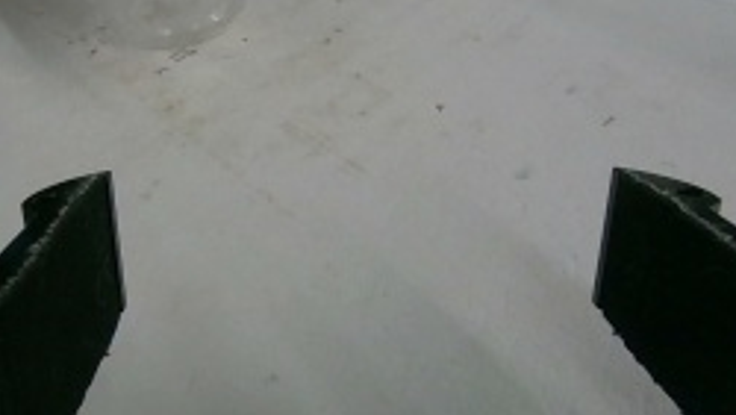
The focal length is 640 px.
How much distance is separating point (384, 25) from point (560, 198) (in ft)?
0.281

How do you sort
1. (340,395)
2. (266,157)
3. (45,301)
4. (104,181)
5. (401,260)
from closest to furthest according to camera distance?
(45,301)
(104,181)
(340,395)
(401,260)
(266,157)

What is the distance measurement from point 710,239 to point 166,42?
6.65 inches

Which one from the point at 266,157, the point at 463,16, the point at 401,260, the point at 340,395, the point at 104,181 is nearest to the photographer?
the point at 104,181

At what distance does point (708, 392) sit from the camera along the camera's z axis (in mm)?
84

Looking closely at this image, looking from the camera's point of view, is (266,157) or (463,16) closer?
(266,157)

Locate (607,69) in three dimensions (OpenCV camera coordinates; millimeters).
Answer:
(69, -41, 194)

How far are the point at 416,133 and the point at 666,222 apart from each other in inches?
3.62

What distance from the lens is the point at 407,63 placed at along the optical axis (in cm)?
19.6

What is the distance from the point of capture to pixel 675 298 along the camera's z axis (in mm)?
89

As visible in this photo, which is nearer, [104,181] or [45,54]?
[104,181]

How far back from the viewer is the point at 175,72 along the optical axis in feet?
0.631

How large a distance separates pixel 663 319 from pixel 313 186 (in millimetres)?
91

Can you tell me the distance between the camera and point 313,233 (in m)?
0.152

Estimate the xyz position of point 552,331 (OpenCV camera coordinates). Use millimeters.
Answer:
(37, 25, 136)

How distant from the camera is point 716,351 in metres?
0.081

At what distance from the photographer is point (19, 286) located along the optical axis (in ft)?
0.215

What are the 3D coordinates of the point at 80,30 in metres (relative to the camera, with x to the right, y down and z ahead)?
(-0.099, -0.061, 0.208)

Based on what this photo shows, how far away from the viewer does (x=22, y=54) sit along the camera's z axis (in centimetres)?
19.8

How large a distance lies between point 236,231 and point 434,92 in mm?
72

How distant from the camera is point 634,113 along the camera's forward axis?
0.181m

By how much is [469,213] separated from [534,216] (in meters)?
0.015
